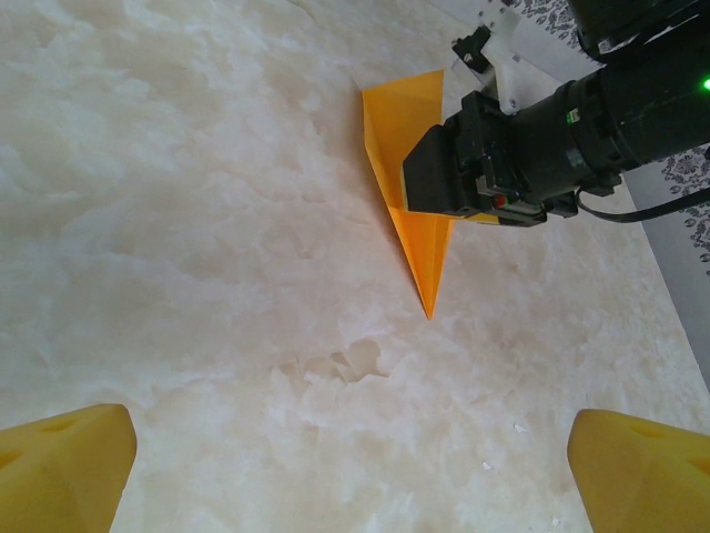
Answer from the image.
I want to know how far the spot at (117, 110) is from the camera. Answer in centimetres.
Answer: 25.1 cm
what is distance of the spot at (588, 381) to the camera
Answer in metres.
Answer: 0.433 m
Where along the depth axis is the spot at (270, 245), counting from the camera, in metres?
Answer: 0.278 m
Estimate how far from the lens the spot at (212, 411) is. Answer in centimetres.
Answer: 22.3 cm
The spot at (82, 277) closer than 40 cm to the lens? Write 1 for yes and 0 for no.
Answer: 1
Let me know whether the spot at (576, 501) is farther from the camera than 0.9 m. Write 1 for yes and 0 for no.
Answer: 0
